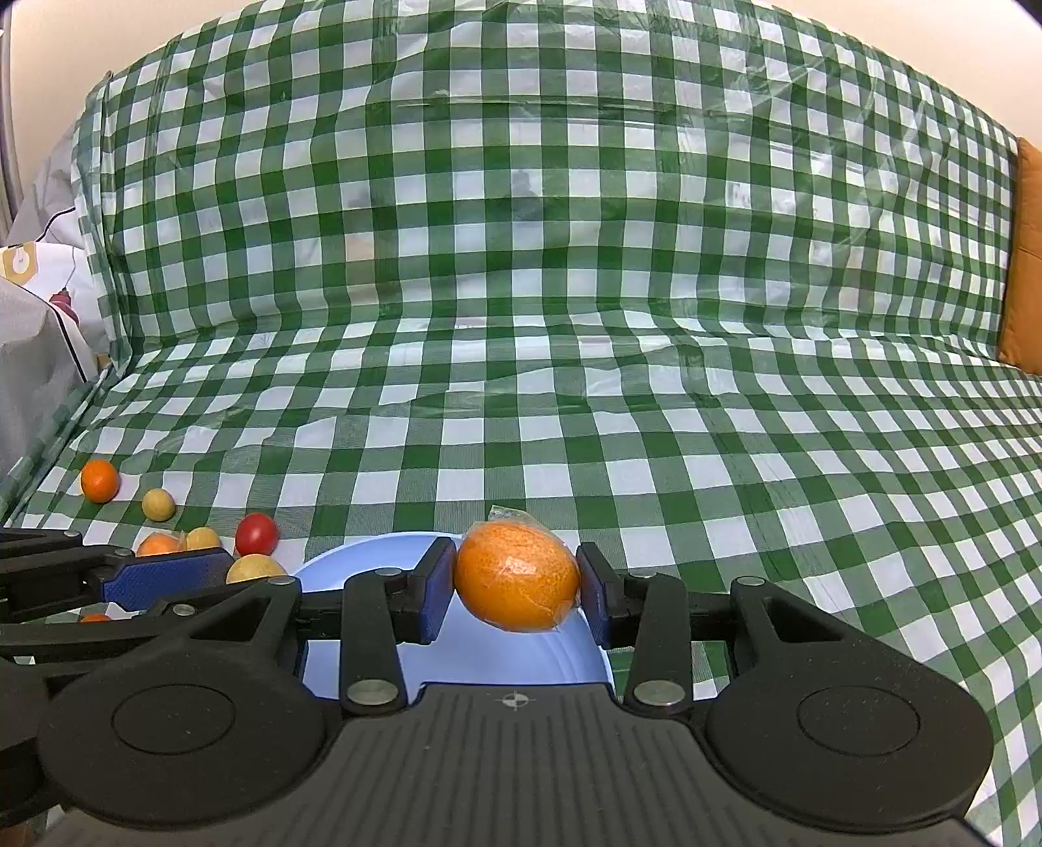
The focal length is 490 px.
Input: Which side of the orange fruit at (515,577) is the red tomato at (258,533) not on, right or left?
1) left
2) right
Output: 2
Input: If the photo were flipped horizontally, which side would the red tomato at (258,533) be on, left or right?
1) right
2) left
Output: 1
